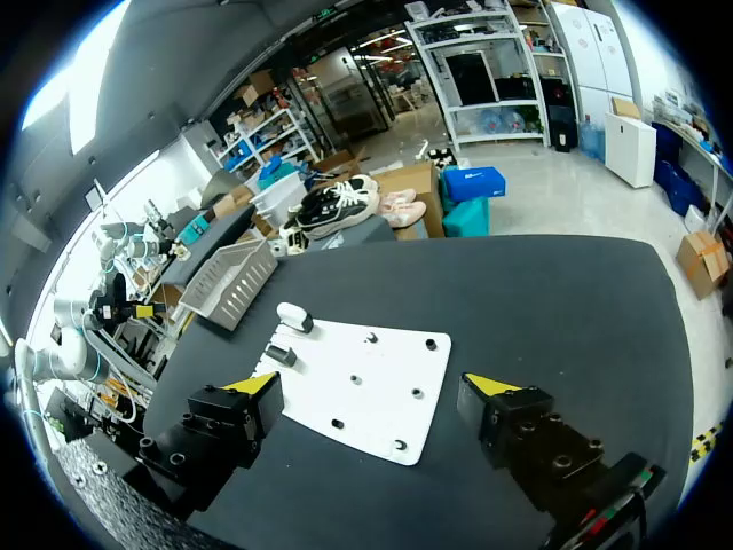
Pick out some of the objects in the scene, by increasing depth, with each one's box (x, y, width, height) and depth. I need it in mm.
white plastic board: [254, 320, 197, 145]; 266 mm
gray plastic basket: [180, 239, 97, 91]; 726 mm
black sneaker: [297, 186, 82, 53]; 777 mm
black sneaker: [300, 174, 79, 37]; 835 mm
pink shoe: [380, 202, 46, 27]; 884 mm
pink shoe: [380, 189, 37, 24]; 976 mm
cardboard box: [394, 219, 34, 22]; 980 mm
cardboard box: [375, 162, 71, 76]; 1125 mm
blue box: [443, 198, 46, 39]; 1127 mm
blue box: [446, 167, 59, 35]; 1128 mm
white plastic bin: [251, 172, 56, 56]; 1643 mm
cardboard box: [213, 184, 41, 35]; 2068 mm

